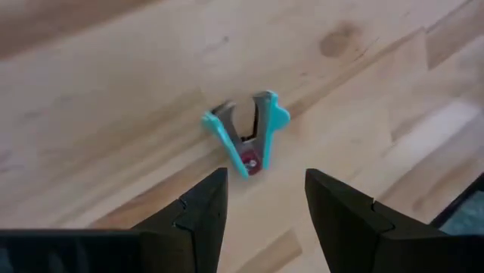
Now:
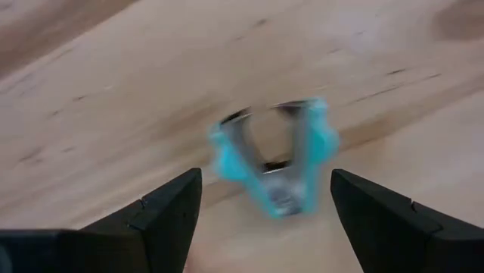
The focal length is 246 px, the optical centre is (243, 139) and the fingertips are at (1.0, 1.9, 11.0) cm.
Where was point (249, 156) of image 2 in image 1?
[232, 132]
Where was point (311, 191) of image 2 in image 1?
[269, 155]
